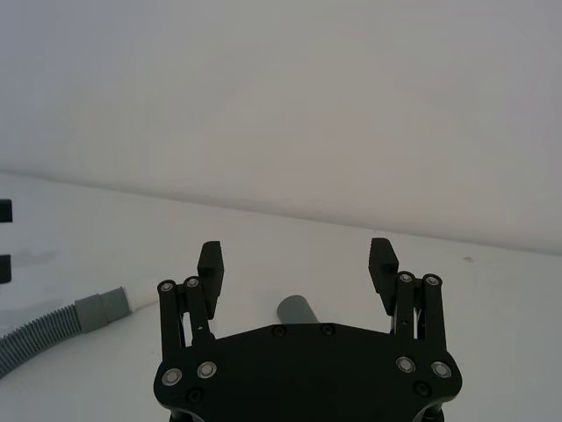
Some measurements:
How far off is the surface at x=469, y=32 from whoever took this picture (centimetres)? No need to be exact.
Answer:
about 29 centimetres
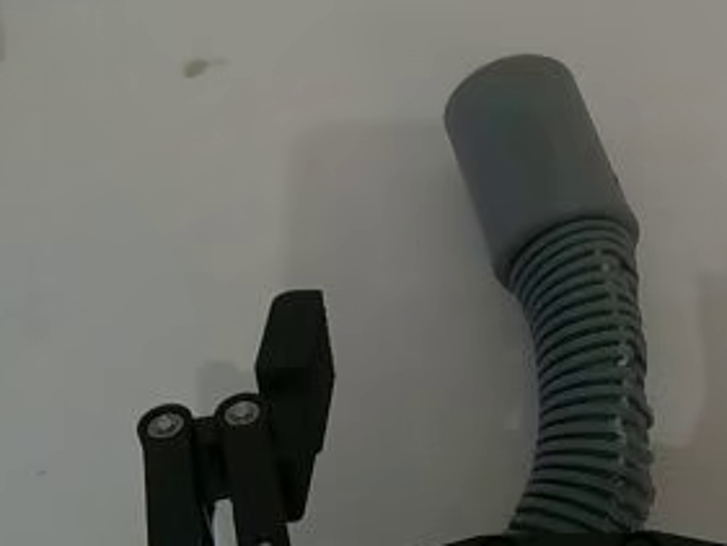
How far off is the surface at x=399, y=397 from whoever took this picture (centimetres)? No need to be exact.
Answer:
about 19 centimetres
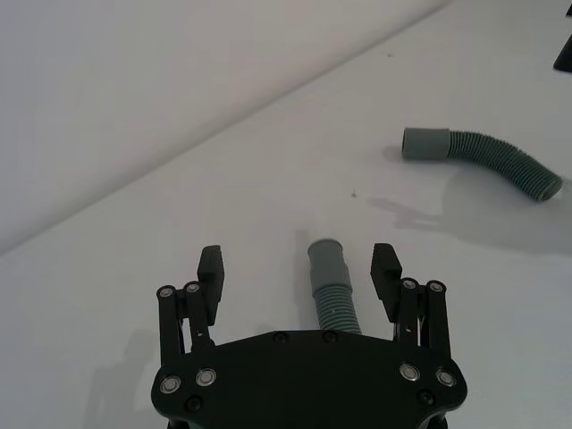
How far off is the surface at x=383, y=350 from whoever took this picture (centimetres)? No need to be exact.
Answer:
about 10 centimetres
